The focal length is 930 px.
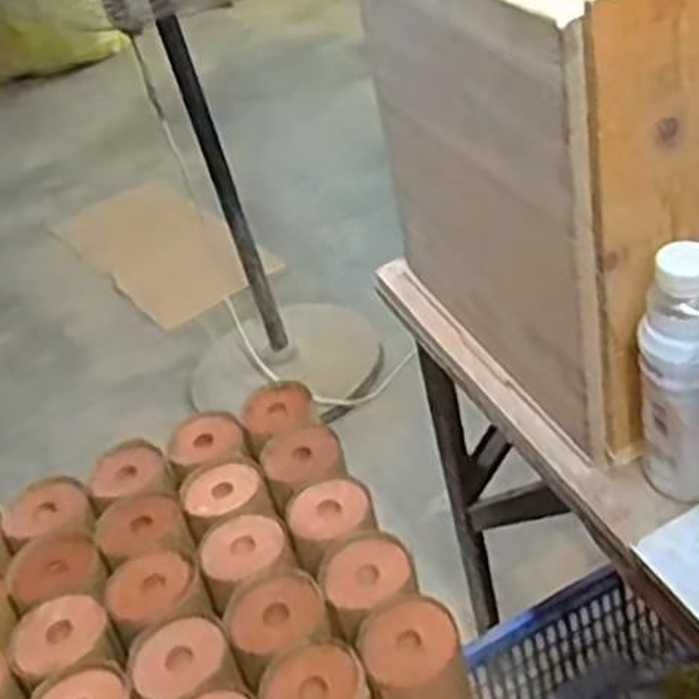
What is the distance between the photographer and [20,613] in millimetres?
961

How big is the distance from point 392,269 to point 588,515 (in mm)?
380

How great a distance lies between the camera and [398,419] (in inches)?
72.36

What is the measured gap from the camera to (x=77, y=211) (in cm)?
285.4

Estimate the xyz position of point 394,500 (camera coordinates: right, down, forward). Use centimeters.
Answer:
(8.9, 26.9, 179.7)

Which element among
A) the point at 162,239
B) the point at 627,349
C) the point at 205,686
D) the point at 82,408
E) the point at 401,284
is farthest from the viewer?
the point at 162,239

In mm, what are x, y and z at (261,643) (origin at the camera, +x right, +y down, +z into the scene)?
(-71, 244, 867)

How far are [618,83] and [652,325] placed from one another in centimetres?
16.9

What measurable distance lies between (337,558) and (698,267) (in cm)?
46.1

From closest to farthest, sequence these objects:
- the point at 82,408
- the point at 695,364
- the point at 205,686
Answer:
the point at 695,364 → the point at 205,686 → the point at 82,408

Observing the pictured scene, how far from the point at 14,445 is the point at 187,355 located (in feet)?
1.32

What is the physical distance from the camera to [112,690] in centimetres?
86.8

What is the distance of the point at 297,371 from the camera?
200.7 cm

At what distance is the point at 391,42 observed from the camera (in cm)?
76.7

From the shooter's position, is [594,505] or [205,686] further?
[205,686]

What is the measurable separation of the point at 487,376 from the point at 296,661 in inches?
11.27

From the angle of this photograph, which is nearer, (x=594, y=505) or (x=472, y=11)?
(x=472, y=11)

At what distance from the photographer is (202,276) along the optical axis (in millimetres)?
2379

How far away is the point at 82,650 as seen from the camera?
0.90 metres

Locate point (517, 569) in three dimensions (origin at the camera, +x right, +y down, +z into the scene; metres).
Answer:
(0.266, 0.332, 1.508)

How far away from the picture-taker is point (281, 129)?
288.2 centimetres

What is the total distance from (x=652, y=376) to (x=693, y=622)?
0.514ft

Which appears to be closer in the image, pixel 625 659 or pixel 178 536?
pixel 178 536
